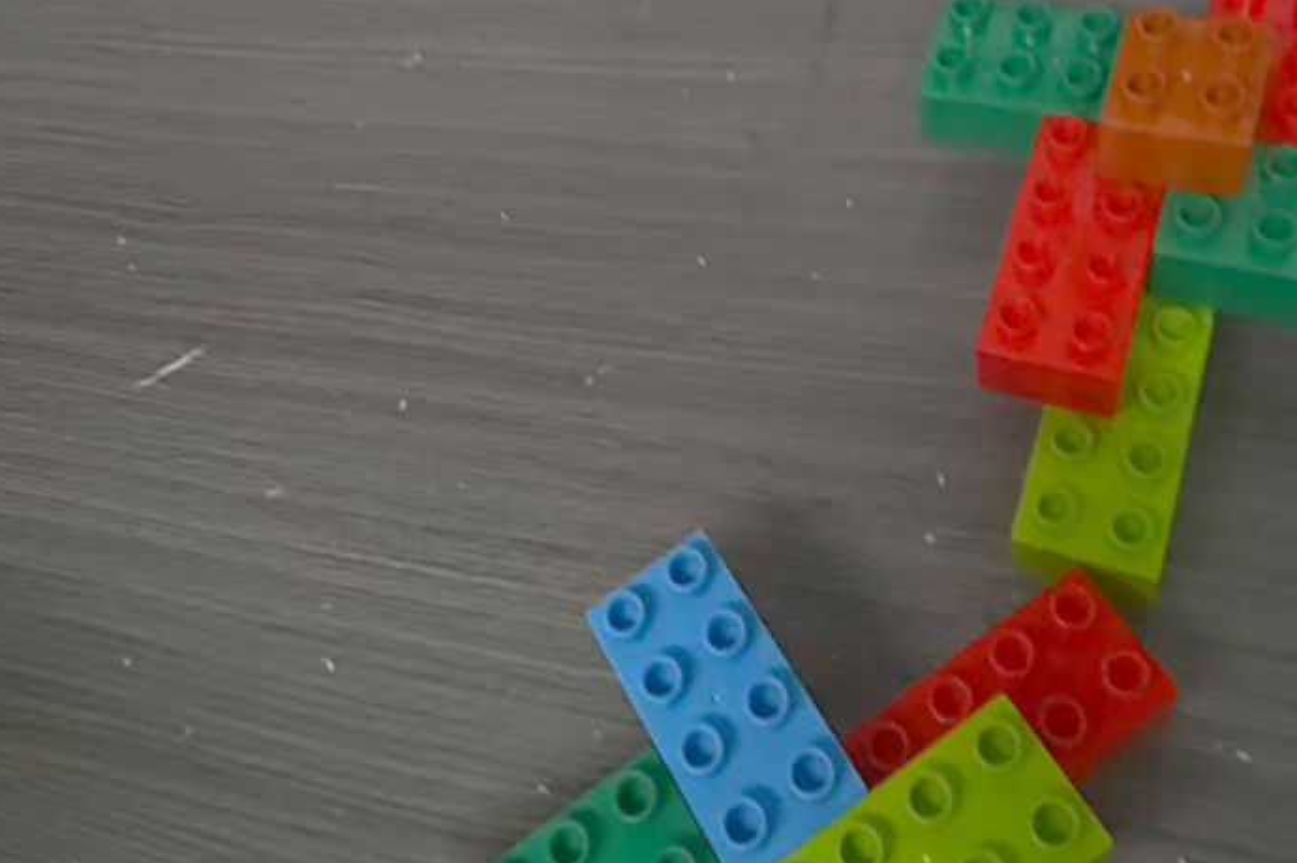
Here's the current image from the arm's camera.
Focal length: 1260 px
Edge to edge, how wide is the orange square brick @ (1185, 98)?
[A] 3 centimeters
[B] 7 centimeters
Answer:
A
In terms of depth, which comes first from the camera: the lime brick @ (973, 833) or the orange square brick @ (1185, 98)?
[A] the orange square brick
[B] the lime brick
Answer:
B
